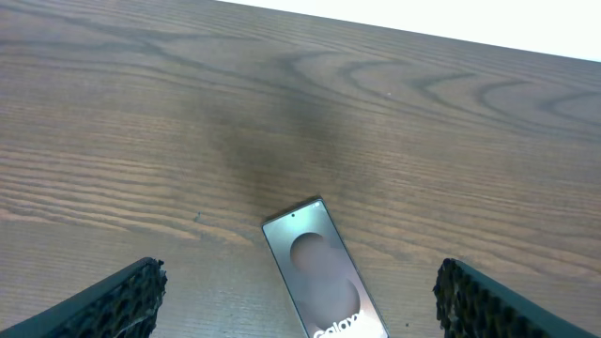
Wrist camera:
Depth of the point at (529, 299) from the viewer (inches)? Maybe 13.8 in.
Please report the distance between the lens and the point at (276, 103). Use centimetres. Close to 40.8 cm.
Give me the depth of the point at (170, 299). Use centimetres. Looks like 31.1 cm.
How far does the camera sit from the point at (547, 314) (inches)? I'd say 2.5 in.
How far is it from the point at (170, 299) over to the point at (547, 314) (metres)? roughly 0.326 m
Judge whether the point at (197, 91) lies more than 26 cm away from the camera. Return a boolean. true
